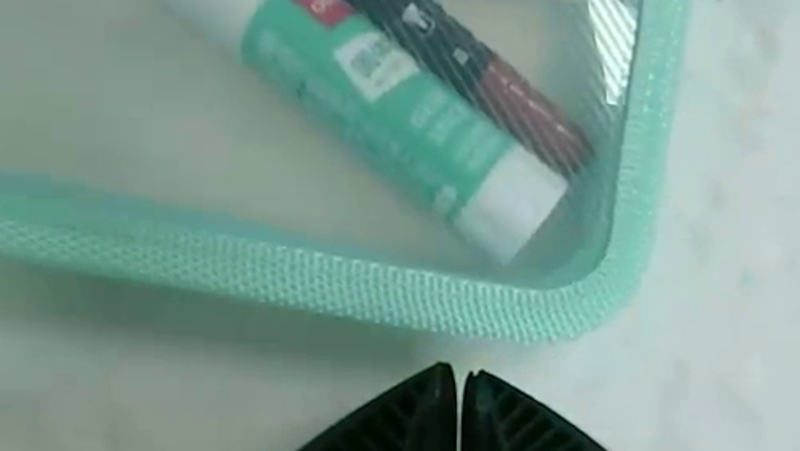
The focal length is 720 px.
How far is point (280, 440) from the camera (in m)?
0.162
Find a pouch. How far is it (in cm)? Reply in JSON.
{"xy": [293, 274], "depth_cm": 14.4}
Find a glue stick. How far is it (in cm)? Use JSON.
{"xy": [356, 82], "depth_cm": 15.8}
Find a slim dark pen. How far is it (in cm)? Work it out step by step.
Position in the image: (436, 50)
Endpoints: (404, 47), (438, 5)
Apparent size = √((438 - 404)² + (47 - 5)²) = 54 px
Physical size ≈ 1.3 cm
Distance = focal length × physical size / apparent size = 720 × 1.3 / 54 = 17.3 cm
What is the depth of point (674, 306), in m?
0.181
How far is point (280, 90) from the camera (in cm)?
16.6
